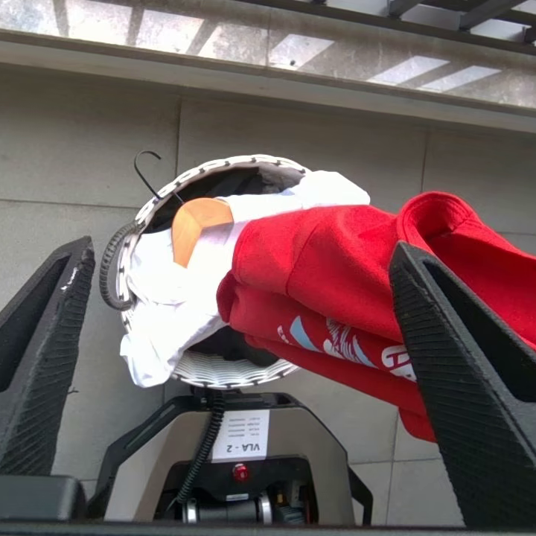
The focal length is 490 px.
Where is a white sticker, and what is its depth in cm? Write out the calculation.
Location: (240, 436)
Opposite edges: (217, 436), (268, 436)
Apparent size = 268 − 217 = 51 px
Real size ≈ 9.7 cm
Depth = focal length × real size ÷ apparent size = 490 × 9.7 ÷ 51 = 93.2 cm
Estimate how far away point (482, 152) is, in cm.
125.3
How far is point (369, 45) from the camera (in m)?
0.840
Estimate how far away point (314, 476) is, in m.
0.942
